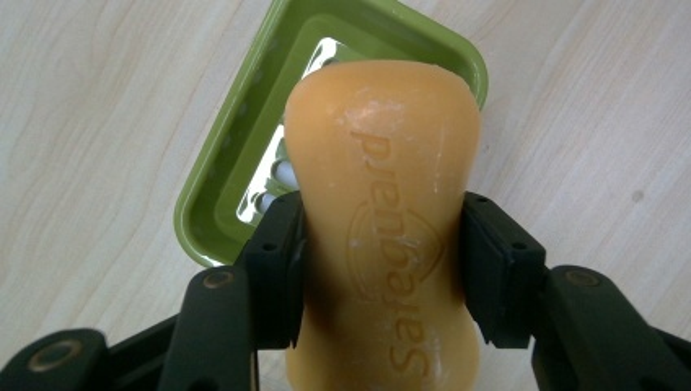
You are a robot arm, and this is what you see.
Input: Is the distance from the camera to the smooth orange soap bar seen at (383, 202) smaller than the distance from the camera to the green soap dish seen at (214, 191)?
Output: yes
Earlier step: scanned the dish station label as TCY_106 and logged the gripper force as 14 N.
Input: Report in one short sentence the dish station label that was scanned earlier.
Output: The dish station label scanned earlier was TCY_106.
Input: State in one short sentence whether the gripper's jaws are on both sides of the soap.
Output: Yes, there is a black jaw on each side of the soap.
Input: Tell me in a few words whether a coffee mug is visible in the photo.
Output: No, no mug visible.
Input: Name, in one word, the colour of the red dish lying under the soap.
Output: Green
